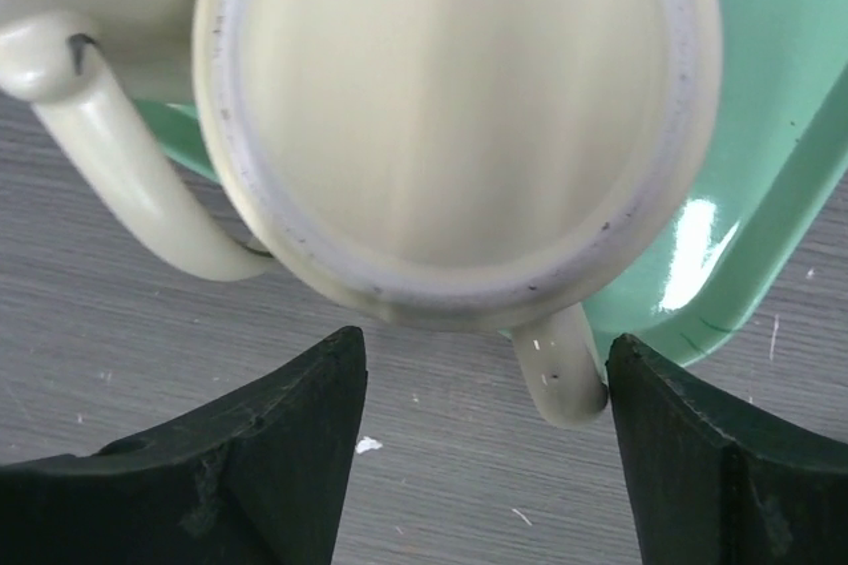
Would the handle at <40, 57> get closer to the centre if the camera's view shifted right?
no

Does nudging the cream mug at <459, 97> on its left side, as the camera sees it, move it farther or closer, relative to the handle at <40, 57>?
farther

